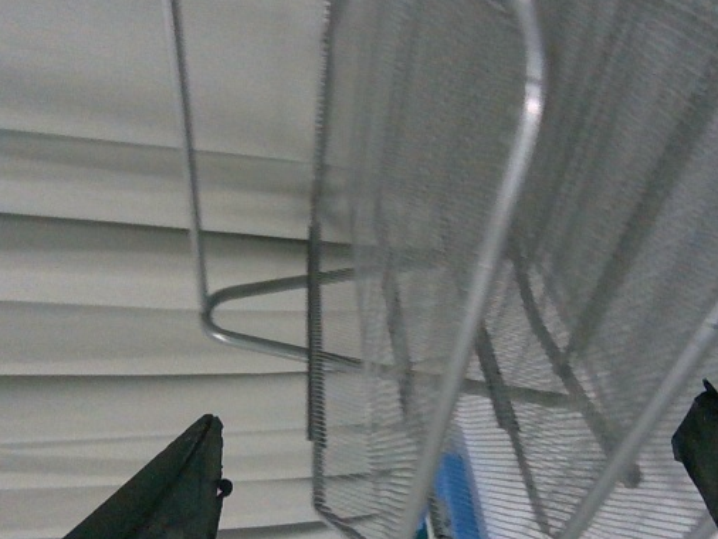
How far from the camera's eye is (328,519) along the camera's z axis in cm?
26.5

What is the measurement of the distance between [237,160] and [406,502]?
1.060 feet

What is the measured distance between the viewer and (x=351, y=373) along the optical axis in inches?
13.18

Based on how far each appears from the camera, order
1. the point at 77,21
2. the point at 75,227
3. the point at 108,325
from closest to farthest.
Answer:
the point at 77,21 → the point at 75,227 → the point at 108,325

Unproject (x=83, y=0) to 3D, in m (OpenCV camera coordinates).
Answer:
(-0.178, -0.174, 0.378)

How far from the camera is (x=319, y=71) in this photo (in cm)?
42.3

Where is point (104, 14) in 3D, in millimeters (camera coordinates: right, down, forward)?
(-167, -167, 383)

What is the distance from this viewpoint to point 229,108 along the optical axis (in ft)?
1.410

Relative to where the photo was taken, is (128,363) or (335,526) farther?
(128,363)

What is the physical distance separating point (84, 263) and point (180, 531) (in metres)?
0.437

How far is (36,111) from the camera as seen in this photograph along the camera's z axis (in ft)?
1.356

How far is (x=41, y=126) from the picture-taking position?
0.420m

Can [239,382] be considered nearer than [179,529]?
No

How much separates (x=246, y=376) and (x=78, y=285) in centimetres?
19.2

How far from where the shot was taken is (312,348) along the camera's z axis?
0.350 metres

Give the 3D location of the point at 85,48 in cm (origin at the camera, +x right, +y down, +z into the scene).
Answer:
(-18.5, -14.9, 39.4)

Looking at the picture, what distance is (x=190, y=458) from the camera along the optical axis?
0.085 m

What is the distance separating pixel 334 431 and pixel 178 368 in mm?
308

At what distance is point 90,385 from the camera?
1.897 ft

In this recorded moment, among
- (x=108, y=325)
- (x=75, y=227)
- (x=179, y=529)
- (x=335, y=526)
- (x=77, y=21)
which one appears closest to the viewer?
(x=179, y=529)

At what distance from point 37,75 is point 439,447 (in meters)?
0.386

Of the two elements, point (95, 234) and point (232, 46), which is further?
point (95, 234)

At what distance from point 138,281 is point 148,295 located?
18mm
